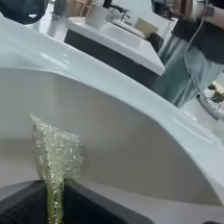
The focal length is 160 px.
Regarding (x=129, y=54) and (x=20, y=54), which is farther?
(x=129, y=54)

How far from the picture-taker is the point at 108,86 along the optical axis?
0.697ft

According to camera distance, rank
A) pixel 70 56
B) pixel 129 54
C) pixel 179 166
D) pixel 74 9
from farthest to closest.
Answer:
pixel 74 9 > pixel 129 54 > pixel 70 56 > pixel 179 166

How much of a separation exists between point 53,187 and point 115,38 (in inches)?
24.76

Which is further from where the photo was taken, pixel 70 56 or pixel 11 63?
pixel 70 56

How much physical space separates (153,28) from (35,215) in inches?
164.93

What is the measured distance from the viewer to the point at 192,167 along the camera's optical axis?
0.142m

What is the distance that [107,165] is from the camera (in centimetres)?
17.2

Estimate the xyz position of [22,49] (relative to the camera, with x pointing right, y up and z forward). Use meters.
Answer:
(-0.119, 0.089, 0.183)

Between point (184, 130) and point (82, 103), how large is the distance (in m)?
0.154

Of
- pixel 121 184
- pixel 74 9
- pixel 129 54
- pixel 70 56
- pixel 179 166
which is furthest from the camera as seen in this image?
pixel 74 9

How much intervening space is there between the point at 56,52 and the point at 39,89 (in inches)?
3.31

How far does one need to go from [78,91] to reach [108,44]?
44.0 centimetres

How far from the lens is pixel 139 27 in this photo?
3637 millimetres

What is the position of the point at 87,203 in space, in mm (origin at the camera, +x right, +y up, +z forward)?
(-10, -51, 80)

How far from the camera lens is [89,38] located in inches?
21.47

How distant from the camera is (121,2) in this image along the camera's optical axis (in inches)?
139.37

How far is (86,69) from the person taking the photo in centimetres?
21.4

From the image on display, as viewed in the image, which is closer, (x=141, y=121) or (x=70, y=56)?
(x=141, y=121)

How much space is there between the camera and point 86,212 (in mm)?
81

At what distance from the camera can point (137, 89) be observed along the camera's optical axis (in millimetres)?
238

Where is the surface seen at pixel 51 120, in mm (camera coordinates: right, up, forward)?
(-67, -10, 167)

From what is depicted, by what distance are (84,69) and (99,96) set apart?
6.7 cm
